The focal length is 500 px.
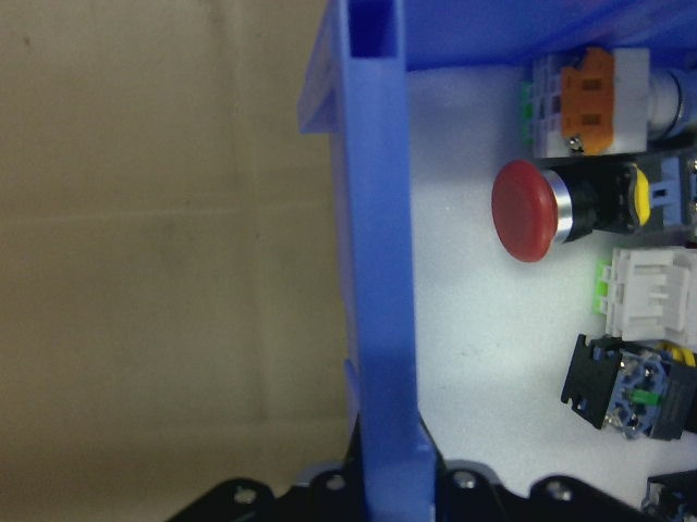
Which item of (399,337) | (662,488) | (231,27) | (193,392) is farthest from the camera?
(193,392)

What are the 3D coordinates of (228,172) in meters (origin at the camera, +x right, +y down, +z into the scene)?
(-0.074, -0.052, 0.298)

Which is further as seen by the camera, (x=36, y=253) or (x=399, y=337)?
(x=36, y=253)

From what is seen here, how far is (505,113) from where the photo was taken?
21.9 cm

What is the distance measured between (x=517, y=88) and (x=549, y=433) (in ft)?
0.54

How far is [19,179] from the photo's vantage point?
28.7cm

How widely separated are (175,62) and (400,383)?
0.812 ft

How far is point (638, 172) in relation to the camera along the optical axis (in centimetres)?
19.0

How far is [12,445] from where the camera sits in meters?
0.33

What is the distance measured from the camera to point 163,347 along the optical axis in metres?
0.32

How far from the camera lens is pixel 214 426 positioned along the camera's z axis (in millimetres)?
336

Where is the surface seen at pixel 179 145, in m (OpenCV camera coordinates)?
(-0.101, -0.067, 0.292)

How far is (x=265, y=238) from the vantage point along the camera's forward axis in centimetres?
31.0

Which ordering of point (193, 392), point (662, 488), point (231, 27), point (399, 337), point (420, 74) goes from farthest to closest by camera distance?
point (193, 392) > point (231, 27) > point (662, 488) > point (420, 74) > point (399, 337)

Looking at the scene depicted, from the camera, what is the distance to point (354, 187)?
3.83 inches

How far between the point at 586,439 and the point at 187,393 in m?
0.24

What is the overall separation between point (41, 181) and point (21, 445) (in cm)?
17.4

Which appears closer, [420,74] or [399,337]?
[399,337]

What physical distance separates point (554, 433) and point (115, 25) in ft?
1.03

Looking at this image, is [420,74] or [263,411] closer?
[420,74]

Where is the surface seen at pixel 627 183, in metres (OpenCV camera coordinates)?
(0.104, -0.029, 0.190)

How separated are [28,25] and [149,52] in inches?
2.50

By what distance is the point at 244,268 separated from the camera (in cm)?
31.3
